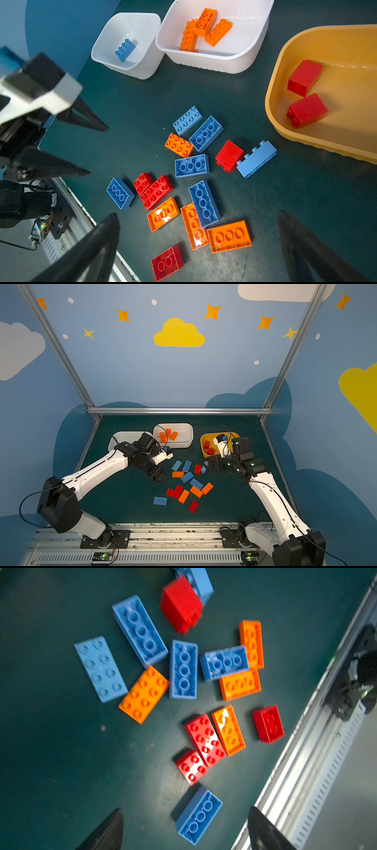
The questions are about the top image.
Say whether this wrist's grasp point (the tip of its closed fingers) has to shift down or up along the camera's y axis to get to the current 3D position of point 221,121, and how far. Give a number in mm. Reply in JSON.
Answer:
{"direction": "up", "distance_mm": 86}

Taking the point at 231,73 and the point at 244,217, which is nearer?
the point at 244,217

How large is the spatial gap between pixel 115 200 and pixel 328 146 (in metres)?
0.40

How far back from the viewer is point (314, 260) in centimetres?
6.5

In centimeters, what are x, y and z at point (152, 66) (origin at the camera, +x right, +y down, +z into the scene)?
(-9.5, -18.4, 41.3)

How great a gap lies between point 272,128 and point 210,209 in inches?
6.81

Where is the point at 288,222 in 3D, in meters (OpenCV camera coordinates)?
(0.052, 0.040, 0.083)

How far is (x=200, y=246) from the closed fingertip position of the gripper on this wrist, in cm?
21.0

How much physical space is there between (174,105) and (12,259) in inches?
25.19

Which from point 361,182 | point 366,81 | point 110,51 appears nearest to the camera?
point 361,182

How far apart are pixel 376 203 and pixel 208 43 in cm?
40.3

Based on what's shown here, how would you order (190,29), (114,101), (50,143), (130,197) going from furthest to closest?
(50,143) > (114,101) > (190,29) > (130,197)

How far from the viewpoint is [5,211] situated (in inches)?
14.77

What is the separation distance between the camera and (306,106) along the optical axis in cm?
23.9

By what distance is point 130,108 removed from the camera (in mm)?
449

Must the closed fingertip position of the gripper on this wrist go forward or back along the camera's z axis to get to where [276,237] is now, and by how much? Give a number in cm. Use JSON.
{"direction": "forward", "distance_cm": 14.3}

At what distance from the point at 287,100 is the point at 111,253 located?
1.037ft

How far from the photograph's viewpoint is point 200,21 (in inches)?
15.12

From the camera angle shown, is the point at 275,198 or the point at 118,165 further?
the point at 118,165

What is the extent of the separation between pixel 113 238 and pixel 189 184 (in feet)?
0.77

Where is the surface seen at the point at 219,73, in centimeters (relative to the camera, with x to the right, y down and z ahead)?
(7.1, -14.6, 35.7)

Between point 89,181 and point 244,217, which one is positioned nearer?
point 244,217

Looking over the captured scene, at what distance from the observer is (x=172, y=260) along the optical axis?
278 millimetres

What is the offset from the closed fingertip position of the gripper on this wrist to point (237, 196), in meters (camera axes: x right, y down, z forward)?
(0.083, 0.042, 0.180)

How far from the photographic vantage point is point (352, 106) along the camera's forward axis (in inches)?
9.34

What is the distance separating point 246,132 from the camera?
0.30 metres

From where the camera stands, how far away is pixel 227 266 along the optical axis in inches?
10.12
